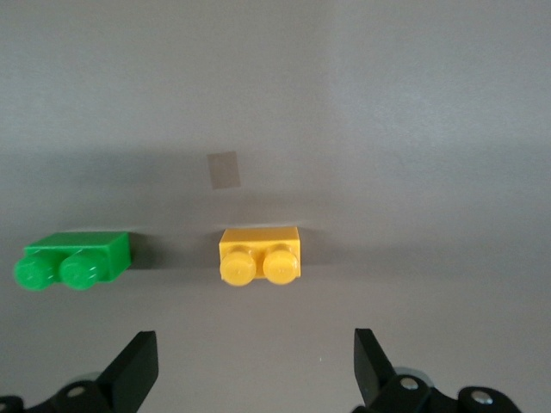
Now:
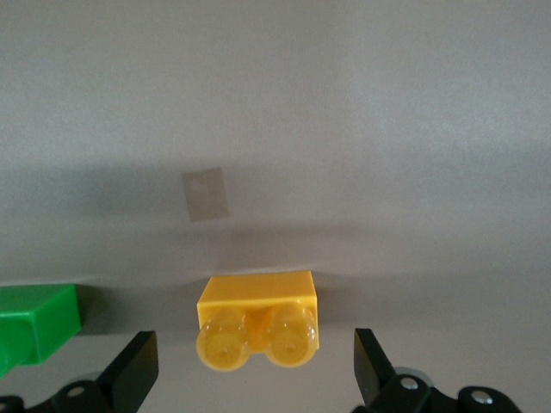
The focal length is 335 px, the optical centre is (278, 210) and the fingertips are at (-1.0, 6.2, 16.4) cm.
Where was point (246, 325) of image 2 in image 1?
[252, 257]
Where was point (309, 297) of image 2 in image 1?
[295, 241]
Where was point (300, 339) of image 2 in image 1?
[287, 265]
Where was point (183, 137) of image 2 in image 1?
[208, 128]
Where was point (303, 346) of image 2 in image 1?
[289, 271]
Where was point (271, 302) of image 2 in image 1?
[268, 243]
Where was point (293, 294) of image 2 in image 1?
[283, 239]
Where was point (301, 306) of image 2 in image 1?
[289, 246]
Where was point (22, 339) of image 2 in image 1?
[102, 262]
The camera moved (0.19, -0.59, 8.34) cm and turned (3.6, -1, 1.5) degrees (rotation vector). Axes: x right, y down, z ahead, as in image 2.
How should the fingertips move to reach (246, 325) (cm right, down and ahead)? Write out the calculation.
Match in image 1: (252, 257)
Lens distortion: small
Corrected for the turn = (252, 257) rotated by (-3.6, 1, -1.5) degrees = (259, 279)
Shift in y = 279 - 325 = -46 px
Pixels from centre = 279 - 210 = 69 px
Depth = (focal length * move down - pixels from centre * move ahead) / shift = (335 * (-0.59) - 69 * 8.34) / (-46) = (-197.65 - 575.46) / (-46) = -773.11 / (-46) = 16.8 cm
Right of the camera = (x - centre x) * depth / focal length = (246 - 278) * 16.8 / 335 = -1.6 cm
Down from the camera = (y - centre y) * depth / focal length = (325 - 210) * 16.8 / 335 = 5.8 cm
From the fingertips = (right, down, depth) - fingertips = (-1.6, 5.8, 16.8) - (-1.0, 6.2, 16.4) = (-0.6, -0.4, 0.4) cm
Is that point where the fingertips would close? yes
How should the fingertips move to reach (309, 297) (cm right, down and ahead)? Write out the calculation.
Match in image 1: (295, 241)
Lens distortion: small
Corrected for the turn = (295, 241) rotated by (-3.6, 1, -1.5) degrees = (302, 262)
Shift in y = 262 - 297 = -35 px
Pixels from centre = 262 - 210 = 52 px
Depth = (focal length * move down - pixels from centre * move ahead) / shift = (335 * (-0.59) - 52 * 8.34) / (-35) = (-197.65 - 433.68) / (-35) = -631.33 / (-35) = 18.0 cm
Right of the camera = (x - centre x) * depth / focal length = (309 - 278) * 18.0 / 335 = 1.7 cm
Down from the camera = (y - centre y) * depth / focal length = (297 - 210) * 18.0 / 335 = 4.7 cm
From the fingertips = (right, down, depth) - fingertips = (1.7, 4.7, 18.0) - (-1.0, 6.2, 16.4) = (2.7, -1.5, 1.6) cm
Is that point where the fingertips would close? no
